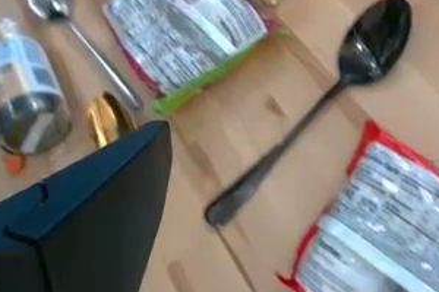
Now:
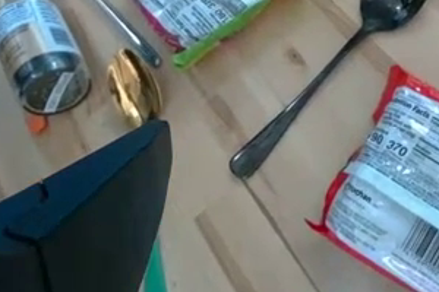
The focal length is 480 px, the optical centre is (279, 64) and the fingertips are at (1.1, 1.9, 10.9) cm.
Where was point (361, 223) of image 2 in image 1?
[330, 280]
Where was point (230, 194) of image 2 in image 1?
[203, 243]
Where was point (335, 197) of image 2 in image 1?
[306, 252]
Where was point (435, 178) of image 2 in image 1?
[404, 237]
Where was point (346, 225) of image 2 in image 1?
[314, 281]
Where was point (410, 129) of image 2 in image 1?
[381, 186]
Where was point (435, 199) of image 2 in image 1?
[403, 258]
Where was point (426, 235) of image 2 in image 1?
out of view
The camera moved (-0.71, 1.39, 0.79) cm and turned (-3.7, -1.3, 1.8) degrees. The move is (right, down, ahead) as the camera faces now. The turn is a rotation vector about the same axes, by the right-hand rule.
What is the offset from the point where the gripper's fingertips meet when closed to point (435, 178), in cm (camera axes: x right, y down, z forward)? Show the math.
Match in image 1: (404, 237)
Lens distortion: small
Without the rotation = (404, 237) rotated by (3.7, 1.3, -1.8) degrees = (418, 200)
Disparity in y = 200 - 178 = 22 px
Pixels from centre = 200 - 64 = 136 px
Depth = (focal length * move down - pixels from centre * move ahead) / disparity = (480 * 1.39 - 136 * 0.79) / 22 = (667.2 - 107.44) / 22 = 559.76 / 22 = 25.4 cm
Right of the camera = (x - centre x) * depth / focal length = (435 - 279) * 25.4 / 480 = 8.3 cm
Down from the camera = (y - centre y) * depth / focal length = (178 - 64) * 25.4 / 480 = 6.0 cm
Offset = (right, down, depth) - fingertips = (8.3, 6.0, 25.4) - (1.1, 1.9, 10.9) = (7.2, 4.1, 14.5) cm
Between the fingers? no
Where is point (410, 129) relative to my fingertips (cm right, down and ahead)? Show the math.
Match in image 1: (381, 186)
Lens distortion: small
Without the rotation = (381, 186) rotated by (3.7, 1.3, -1.8) degrees = (394, 151)
Disparity in y = 151 - 129 = 22 px
Pixels from centre = 151 - 64 = 87 px
Depth = (focal length * move down - pixels from centre * move ahead) / disparity = (480 * 1.39 - 87 * 0.79) / 22 = (667.2 - 68.73) / 22 = 598.47 / 22 = 27.2 cm
Right of the camera = (x - centre x) * depth / focal length = (410 - 279) * 27.2 / 480 = 7.4 cm
Down from the camera = (y - centre y) * depth / focal length = (129 - 64) * 27.2 / 480 = 3.7 cm
Offset = (right, down, depth) - fingertips = (7.4, 3.7, 27.2) - (1.1, 1.9, 10.9) = (6.3, 1.8, 16.3) cm
Between the fingers? no
